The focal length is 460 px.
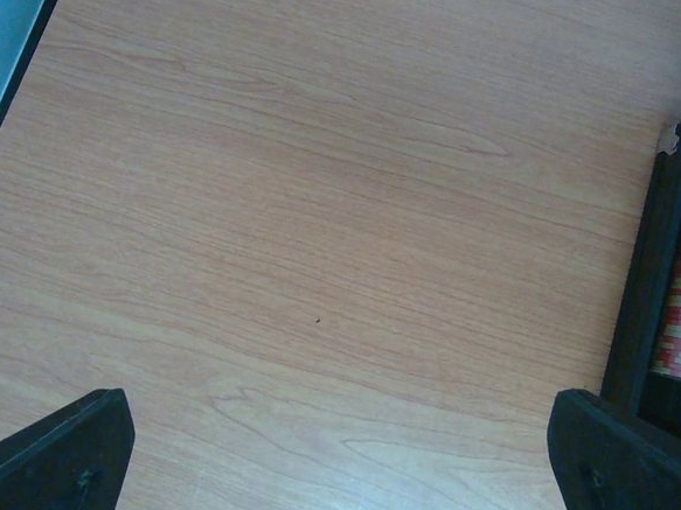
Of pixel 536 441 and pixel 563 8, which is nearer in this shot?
pixel 536 441

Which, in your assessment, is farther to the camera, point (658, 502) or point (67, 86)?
point (67, 86)

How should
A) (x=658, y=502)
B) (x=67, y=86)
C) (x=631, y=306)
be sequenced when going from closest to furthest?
(x=658, y=502) < (x=631, y=306) < (x=67, y=86)

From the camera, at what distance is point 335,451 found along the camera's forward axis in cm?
27.2

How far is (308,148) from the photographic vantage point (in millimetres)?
295

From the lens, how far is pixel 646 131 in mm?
296

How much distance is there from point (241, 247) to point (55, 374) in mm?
137

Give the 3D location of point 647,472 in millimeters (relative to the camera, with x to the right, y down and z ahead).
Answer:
(45, 32, 66)

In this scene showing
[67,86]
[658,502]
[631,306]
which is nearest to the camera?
[658,502]

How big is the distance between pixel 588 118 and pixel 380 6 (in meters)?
0.157

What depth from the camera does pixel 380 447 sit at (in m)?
0.272

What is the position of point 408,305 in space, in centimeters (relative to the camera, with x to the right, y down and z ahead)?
(4.2, 3.1, 28.3)

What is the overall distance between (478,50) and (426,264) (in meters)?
0.148

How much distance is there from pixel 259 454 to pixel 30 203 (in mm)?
216

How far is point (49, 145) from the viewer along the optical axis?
29.5 centimetres

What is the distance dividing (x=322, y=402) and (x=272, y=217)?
11.8cm

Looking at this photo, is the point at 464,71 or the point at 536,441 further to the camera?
the point at 464,71

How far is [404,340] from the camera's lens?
28.0 centimetres

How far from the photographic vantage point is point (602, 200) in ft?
0.955

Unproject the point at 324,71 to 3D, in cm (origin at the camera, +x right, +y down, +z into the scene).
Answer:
(-1.1, -12.2, 30.2)

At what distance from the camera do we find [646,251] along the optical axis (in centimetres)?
26.9

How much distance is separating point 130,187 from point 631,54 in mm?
342

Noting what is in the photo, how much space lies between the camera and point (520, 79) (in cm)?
30.1
